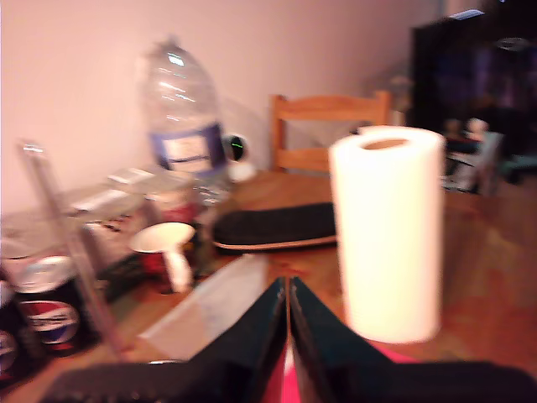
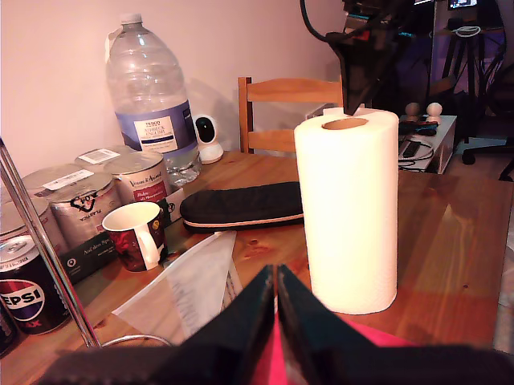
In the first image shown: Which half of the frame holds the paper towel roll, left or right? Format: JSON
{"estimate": "right"}

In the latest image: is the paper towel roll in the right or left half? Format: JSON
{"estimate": "right"}

